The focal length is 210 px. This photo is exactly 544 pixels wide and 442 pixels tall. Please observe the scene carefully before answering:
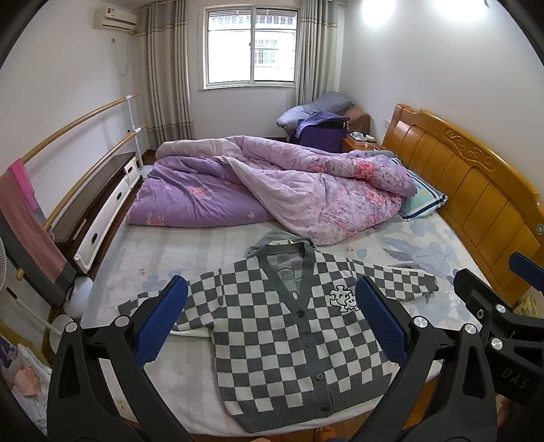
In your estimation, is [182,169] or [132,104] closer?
[182,169]

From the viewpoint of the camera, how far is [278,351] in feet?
1.744

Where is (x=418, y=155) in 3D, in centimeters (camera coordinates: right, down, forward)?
(112.2, -49.6, 125.7)

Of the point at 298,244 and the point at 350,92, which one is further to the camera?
the point at 350,92

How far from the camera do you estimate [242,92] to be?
8.741 ft

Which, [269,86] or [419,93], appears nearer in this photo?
[419,93]

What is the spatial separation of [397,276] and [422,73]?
1.653m

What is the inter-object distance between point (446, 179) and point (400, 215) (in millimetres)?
455

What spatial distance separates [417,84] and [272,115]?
7.248 feet

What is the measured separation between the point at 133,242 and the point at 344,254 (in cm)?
100.8

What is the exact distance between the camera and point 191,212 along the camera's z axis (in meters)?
0.951

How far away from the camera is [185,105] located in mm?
2552

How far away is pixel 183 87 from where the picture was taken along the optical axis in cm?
237.1

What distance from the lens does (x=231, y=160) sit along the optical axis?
110.8cm

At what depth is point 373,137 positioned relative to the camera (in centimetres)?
206.6

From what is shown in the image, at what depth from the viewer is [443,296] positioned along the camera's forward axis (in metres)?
0.650

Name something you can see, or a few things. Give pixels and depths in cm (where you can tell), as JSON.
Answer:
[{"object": "pillow", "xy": [422, 197], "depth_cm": 107.8}, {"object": "bed", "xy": [163, 252], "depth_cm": 83.6}, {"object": "wooden headboard", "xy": [476, 190]}, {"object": "grey-and-white checked cardigan", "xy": [289, 337], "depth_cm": 56.8}, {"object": "cabinet", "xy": [102, 204], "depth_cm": 137.8}, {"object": "crumpled purple floral quilt", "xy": [272, 184], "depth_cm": 99.6}]

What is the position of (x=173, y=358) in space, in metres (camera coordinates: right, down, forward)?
(-0.310, 0.434, 0.492)
